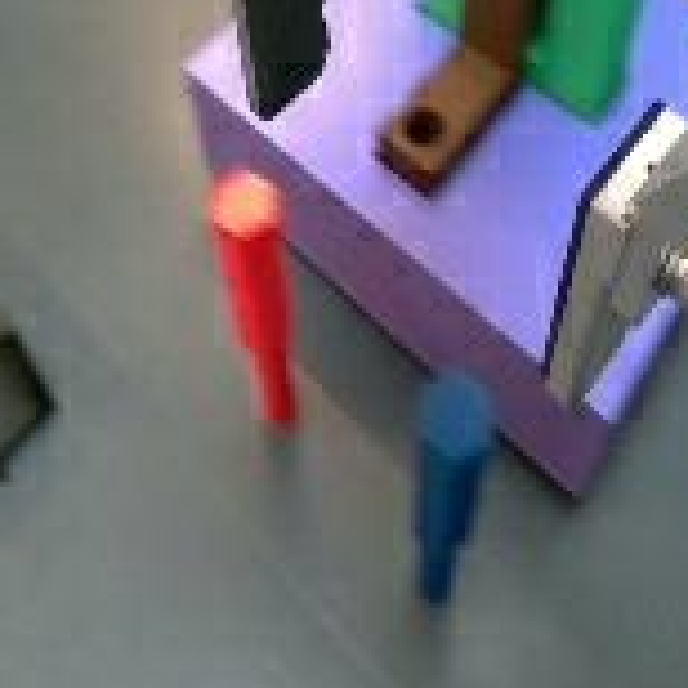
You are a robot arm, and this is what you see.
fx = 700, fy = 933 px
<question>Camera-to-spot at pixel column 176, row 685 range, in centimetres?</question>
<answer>26.6</answer>
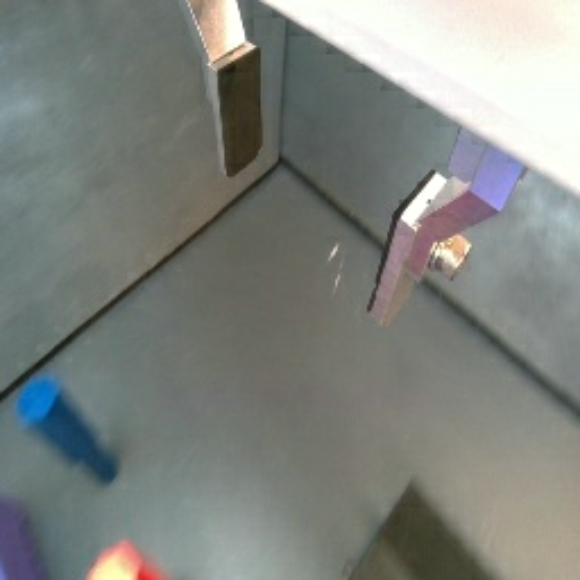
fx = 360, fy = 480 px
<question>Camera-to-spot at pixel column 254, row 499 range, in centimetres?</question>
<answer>26.4</answer>
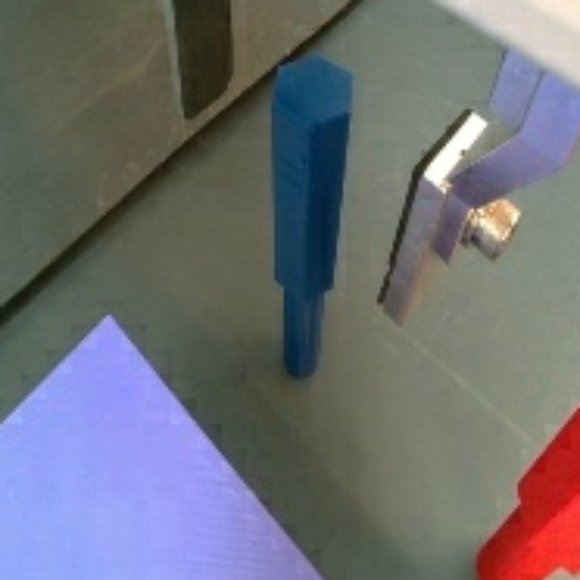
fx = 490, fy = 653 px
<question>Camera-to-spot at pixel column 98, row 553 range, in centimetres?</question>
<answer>11.7</answer>
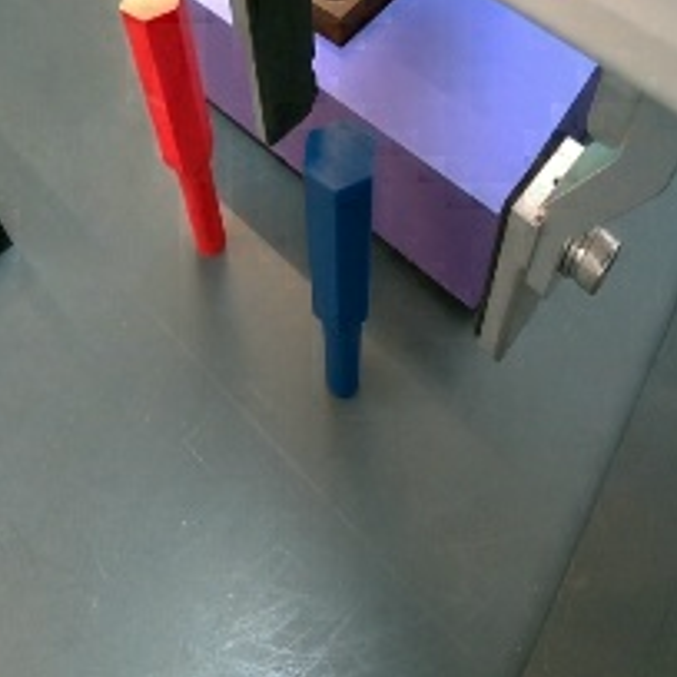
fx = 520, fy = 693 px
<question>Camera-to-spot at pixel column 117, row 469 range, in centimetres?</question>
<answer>21.6</answer>
